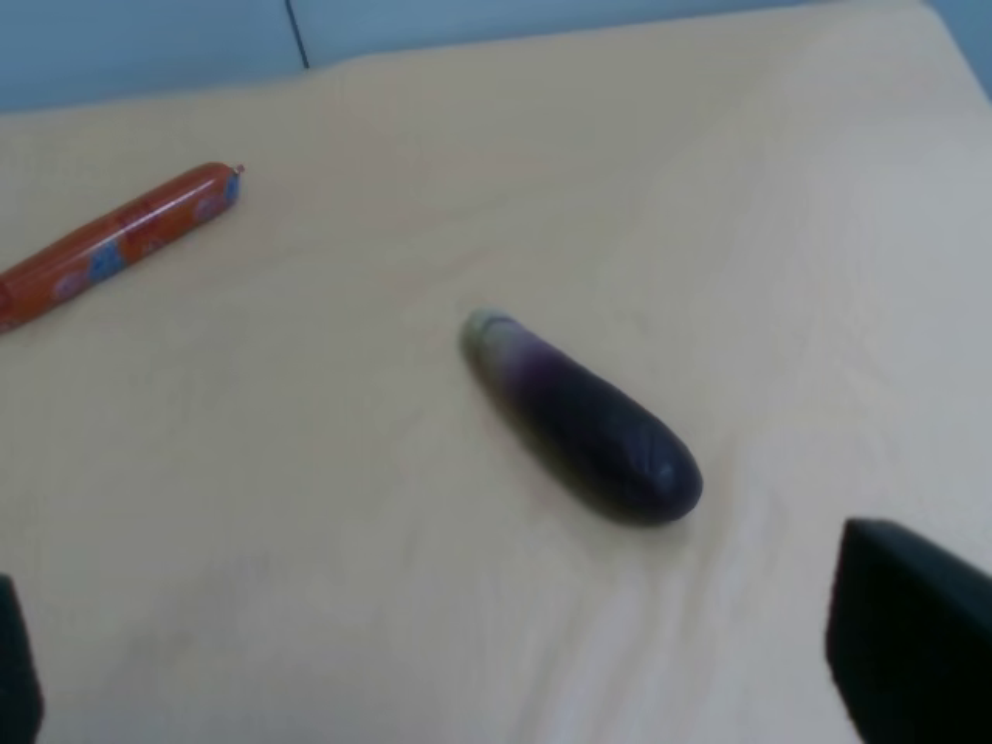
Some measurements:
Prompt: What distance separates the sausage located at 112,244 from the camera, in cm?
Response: around 53 cm

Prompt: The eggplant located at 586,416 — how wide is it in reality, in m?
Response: around 0.05 m

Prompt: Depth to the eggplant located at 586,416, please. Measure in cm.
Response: around 42 cm

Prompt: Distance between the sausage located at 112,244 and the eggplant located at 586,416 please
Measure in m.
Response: around 0.29 m

